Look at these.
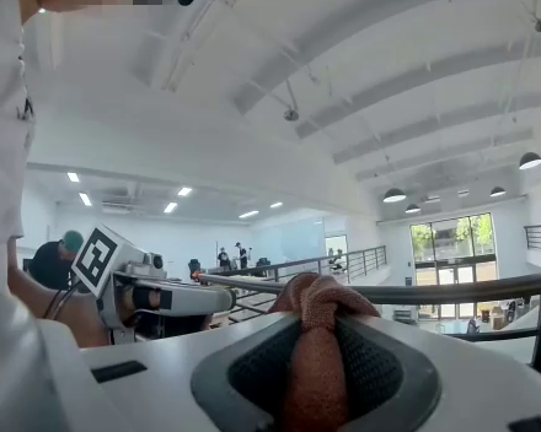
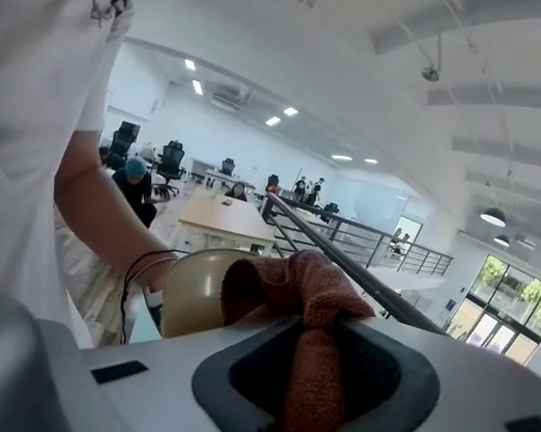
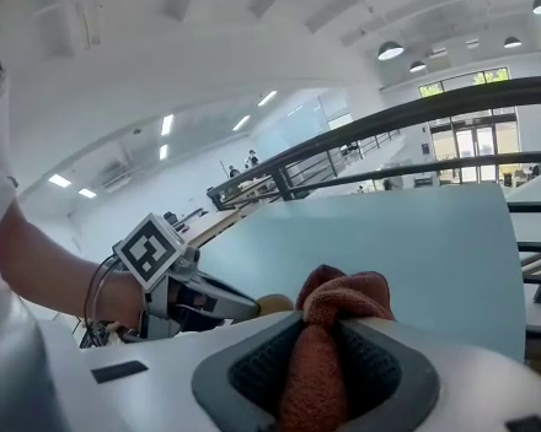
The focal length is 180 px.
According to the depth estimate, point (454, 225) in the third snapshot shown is 0.27 meters from the camera.
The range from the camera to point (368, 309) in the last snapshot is 0.08 meters.
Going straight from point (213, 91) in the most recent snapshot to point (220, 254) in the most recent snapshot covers 2.71 meters.
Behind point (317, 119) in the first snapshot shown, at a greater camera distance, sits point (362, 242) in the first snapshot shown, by 2.26 meters.
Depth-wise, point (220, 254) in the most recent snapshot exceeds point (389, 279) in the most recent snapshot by 0.58 meters.
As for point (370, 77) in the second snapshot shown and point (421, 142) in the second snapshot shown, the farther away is point (421, 142) in the second snapshot shown.
